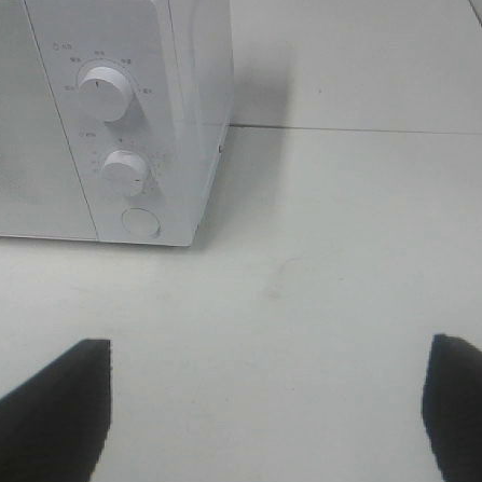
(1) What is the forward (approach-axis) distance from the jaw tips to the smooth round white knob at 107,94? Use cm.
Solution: 31.5 cm
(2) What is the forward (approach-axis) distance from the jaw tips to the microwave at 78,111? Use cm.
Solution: 34.3 cm
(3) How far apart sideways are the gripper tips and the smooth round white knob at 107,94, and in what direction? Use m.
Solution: left 0.113 m
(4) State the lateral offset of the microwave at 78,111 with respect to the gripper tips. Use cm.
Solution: left 14.5 cm
